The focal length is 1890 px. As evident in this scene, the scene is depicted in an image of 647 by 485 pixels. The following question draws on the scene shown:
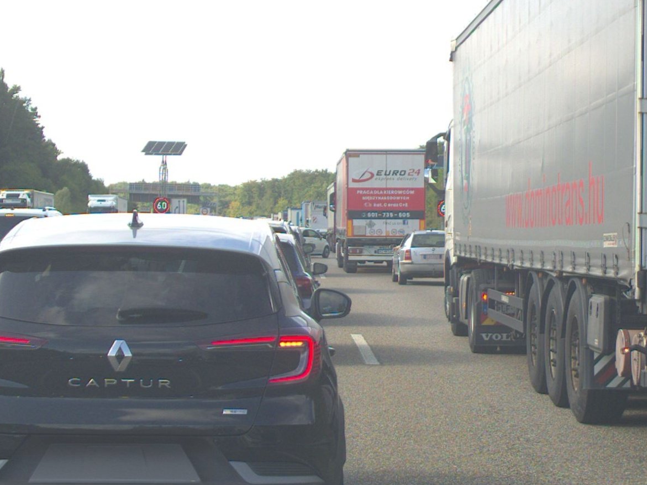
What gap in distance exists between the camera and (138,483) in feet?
23.8

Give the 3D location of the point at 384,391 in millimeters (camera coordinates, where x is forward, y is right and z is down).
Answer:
(17224, 559, 1347)

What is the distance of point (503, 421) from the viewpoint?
48.5 ft

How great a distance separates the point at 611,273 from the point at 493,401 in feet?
11.6

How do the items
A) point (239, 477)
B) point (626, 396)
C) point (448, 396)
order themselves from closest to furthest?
1. point (239, 477)
2. point (626, 396)
3. point (448, 396)

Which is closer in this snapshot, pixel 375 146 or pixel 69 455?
pixel 69 455

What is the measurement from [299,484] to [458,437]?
6327mm

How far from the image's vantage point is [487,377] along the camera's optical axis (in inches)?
744

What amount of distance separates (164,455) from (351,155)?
2074 inches

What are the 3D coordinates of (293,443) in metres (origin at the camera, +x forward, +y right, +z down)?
(7.17, -0.11, 0.76)

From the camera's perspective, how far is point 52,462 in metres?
7.19

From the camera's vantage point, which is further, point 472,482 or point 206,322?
point 472,482

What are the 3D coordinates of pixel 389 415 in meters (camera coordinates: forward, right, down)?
(15.13, 0.53, 1.37)

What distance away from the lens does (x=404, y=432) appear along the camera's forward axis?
1381 centimetres

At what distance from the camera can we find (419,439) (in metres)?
13.4

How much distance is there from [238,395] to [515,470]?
193 inches

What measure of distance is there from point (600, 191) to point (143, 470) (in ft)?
23.5

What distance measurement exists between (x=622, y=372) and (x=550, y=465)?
1678mm

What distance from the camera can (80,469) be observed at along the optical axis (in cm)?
718

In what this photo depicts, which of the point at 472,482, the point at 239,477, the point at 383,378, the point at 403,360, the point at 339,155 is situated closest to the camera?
the point at 239,477

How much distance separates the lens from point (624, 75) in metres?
12.8

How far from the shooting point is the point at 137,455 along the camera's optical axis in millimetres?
7194

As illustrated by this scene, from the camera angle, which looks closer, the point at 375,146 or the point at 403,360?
the point at 403,360
